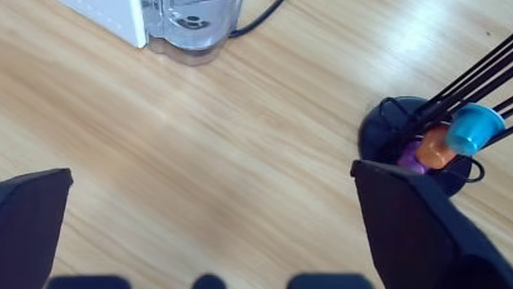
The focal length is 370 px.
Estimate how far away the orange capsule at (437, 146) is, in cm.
28.5
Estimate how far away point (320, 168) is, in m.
0.36
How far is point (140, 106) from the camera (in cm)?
35.9
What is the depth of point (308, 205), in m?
0.35
